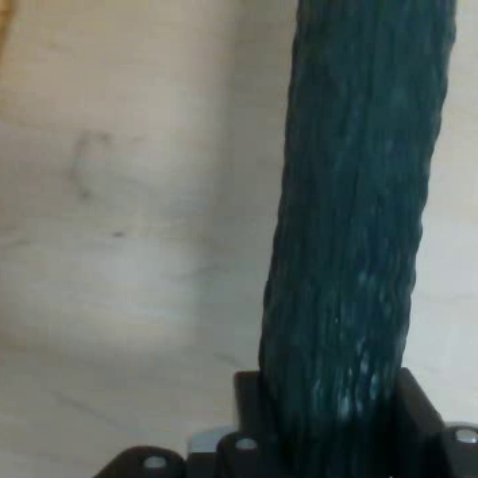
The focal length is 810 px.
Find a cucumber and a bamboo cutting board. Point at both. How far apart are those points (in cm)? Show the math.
Cucumber: at (354, 230), depth: about 16.7 cm
Bamboo cutting board: at (97, 269), depth: about 23.6 cm
Difference across the image: about 6.1 cm
Depth difference = 23.6 - 16.7 = 6.9 cm
Straight-line distance = sqrt(difference across the image^2 + depth difference^2) = sqrt(6.1^2 + 6.9^2) = 9.2 cm
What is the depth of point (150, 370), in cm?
23.4
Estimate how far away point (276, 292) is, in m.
0.18
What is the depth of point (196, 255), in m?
0.24
